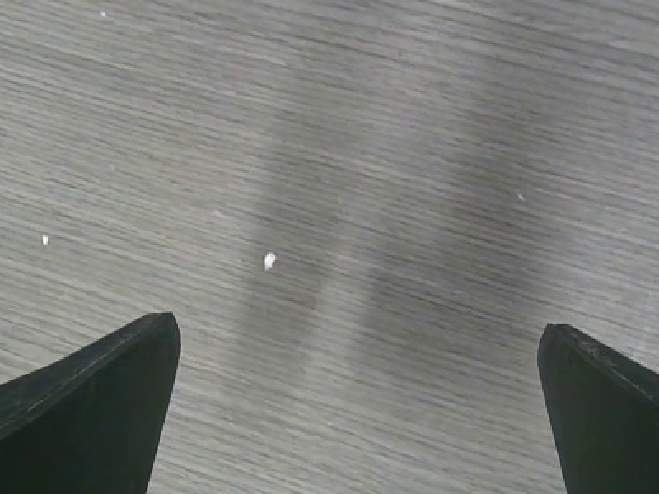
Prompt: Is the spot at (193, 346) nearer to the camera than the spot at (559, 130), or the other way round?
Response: the spot at (559, 130)

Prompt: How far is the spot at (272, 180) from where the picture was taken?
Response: approximately 0.208 m

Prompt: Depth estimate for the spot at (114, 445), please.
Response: approximately 0.116 m

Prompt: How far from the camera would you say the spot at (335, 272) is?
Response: approximately 0.207 m

